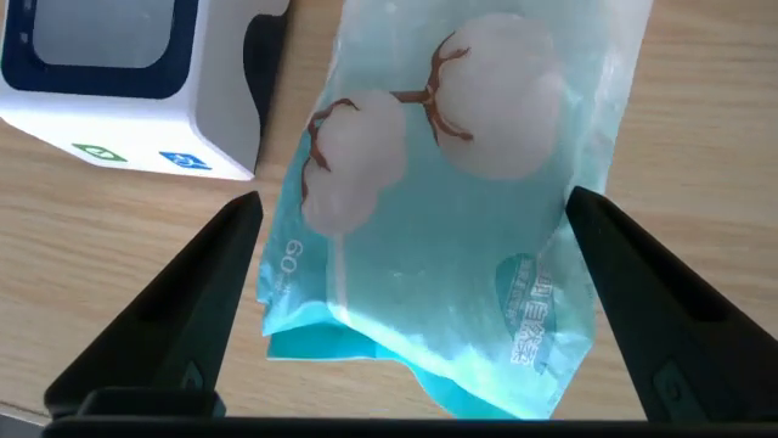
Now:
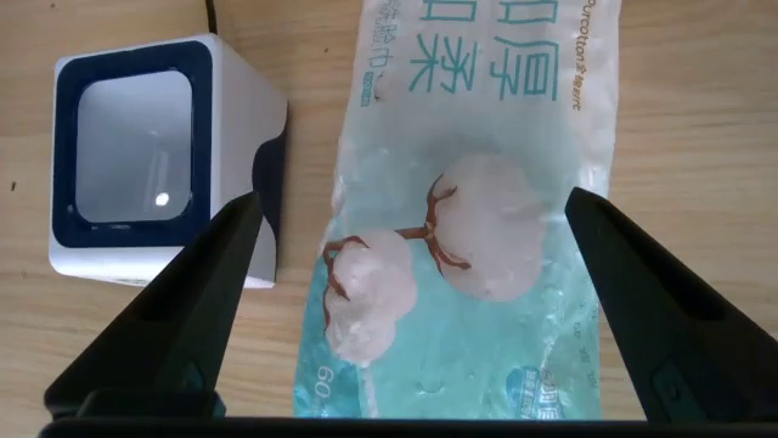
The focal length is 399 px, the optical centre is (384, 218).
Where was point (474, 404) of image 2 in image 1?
[456, 293]
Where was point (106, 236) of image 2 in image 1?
[63, 80]
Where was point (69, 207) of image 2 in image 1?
[23, 36]
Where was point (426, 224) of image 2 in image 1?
[427, 88]
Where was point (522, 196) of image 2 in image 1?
[542, 65]
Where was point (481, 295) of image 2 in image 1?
[481, 170]
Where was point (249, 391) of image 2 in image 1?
hidden
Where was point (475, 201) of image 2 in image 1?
[488, 65]
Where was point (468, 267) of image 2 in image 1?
[470, 138]
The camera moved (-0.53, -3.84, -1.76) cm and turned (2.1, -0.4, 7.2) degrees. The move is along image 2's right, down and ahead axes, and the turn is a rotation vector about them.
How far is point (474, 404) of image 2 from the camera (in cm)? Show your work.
In image 1: (456, 293)
Lens distortion: small
Corrected for the turn = (456, 293) rotated by (-2.1, 0.4, -7.2) degrees = (469, 298)
Disparity in y = 298 - 404 = -106 px
Pixels from centre = 298 - 218 = 80 px
Depth = (focal length * move down - pixels from centre * move ahead) / disparity = (399 * (-3.84) - 80 * (-1.76)) / (-106) = (-1532.16 - (-140.8)) / (-106) = -1391.36 / (-106) = 13.1 cm
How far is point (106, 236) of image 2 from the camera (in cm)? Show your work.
In image 1: (63, 80)
Lens distortion: small
Corrected for the turn = (63, 80) rotated by (-2.1, 0.4, -7.2) degrees = (57, 137)
Disparity in y = 137 - 236 = -99 px
Pixels from centre = 137 - 218 = -81 px
Depth = (focal length * move down - pixels from centre * move ahead) / disparity = (399 * (-3.84) - (-81) * (-1.76)) / (-99) = (-1532.16 - 142.56) / (-99) = -1674.72 / (-99) = 16.9 cm
